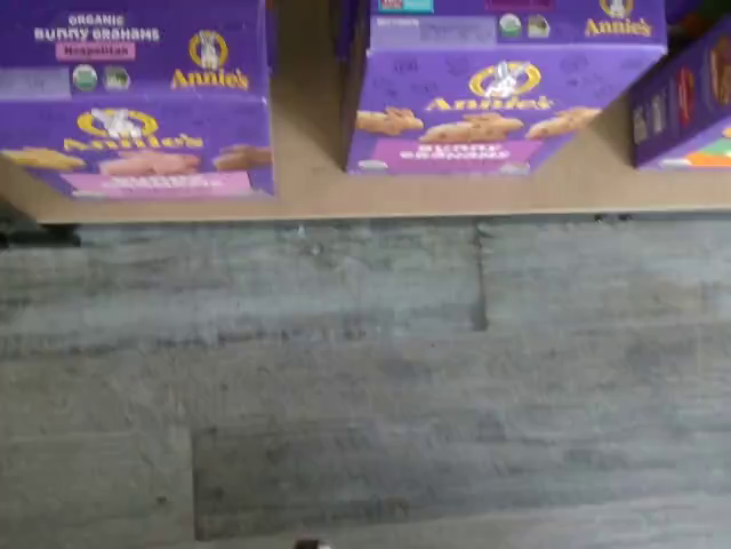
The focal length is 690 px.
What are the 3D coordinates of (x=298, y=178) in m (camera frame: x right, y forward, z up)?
(-0.056, 0.498, 0.078)

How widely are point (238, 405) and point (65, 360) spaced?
0.446 ft

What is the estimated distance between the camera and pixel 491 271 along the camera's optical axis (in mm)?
576

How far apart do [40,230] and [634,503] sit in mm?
500

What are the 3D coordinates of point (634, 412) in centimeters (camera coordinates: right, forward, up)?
(21.3, 57.1, -10.3)

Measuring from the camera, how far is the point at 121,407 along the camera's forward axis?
533 millimetres

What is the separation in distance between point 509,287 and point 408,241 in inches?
3.67

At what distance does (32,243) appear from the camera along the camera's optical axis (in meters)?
0.531

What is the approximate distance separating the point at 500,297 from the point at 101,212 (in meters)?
0.315

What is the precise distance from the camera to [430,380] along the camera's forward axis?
1.830 ft

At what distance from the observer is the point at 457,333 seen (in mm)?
565

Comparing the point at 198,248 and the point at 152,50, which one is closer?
the point at 152,50

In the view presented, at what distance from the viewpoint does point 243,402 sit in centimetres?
54.2

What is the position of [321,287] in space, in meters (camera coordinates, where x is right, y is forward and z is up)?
(-0.044, 0.560, -0.001)

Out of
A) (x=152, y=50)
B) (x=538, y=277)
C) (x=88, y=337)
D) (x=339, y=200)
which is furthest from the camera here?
(x=538, y=277)

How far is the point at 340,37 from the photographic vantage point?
47.6 cm

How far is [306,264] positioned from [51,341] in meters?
0.204

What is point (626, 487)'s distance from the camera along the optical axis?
562mm

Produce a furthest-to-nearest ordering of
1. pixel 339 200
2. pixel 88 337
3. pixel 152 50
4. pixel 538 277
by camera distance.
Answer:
pixel 538 277 → pixel 88 337 → pixel 339 200 → pixel 152 50

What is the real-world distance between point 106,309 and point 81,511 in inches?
6.02

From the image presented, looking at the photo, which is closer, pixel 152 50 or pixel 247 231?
pixel 152 50

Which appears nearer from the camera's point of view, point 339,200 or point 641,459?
point 339,200

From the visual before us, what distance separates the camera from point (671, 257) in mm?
593
